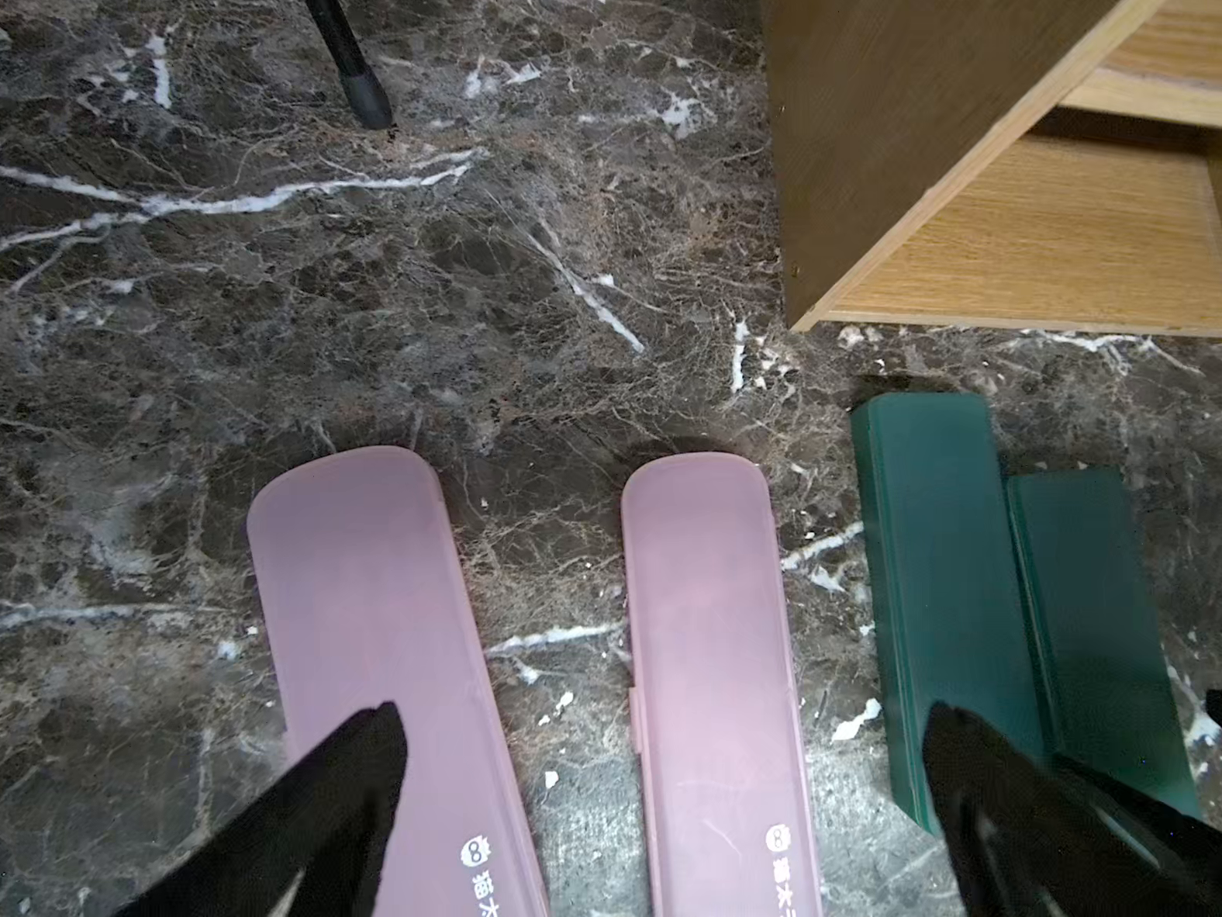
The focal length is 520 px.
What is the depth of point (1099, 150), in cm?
34.2
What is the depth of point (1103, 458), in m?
0.321
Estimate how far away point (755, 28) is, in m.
0.336
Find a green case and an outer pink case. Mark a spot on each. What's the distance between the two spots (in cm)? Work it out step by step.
Green case: pixel (947, 598), depth ≈ 25.5 cm
Outer pink case: pixel (373, 637), depth ≈ 21.5 cm
Gap across the image ≈ 25.7 cm
Depth gap = 25.5 - 21.5 = 4.0 cm
Total distance = √(gap across the image² + depth gap²) = √(25.7² + 4.0²) = 26.0 cm
